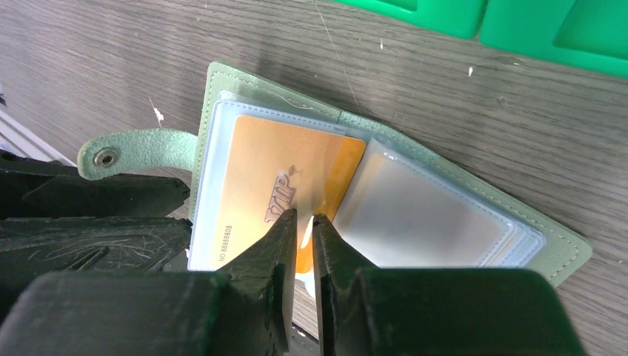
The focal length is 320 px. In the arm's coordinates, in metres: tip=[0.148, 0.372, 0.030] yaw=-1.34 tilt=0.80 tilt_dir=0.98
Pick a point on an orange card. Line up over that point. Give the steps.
Orange card: pixel (293, 162)
Where the gripper would land: (305, 219)
Gap right in the picture ≈ -0.002 m
Gap up in the picture ≈ 0.028 m
Picture right, in the arm's axes = (cos(yaw), sin(yaw)) = (cos(-1.34), sin(-1.34)) = (0.229, -0.973)
Picture up, in the arm's axes = (-sin(yaw), cos(yaw)) = (0.973, 0.229)
Move = gap right · picture right + gap up · picture up = -0.002 · (0.229, -0.973) + 0.028 · (0.973, 0.229) = (0.027, 0.008) m
Target = tip + move = (0.148, 0.372) + (0.027, 0.008) = (0.175, 0.380) m
Distance to move = √(0.027² + 0.008²) = 0.028 m
Already lined up (within 0.02 m)? 0.028 ≥ 0.02, so no
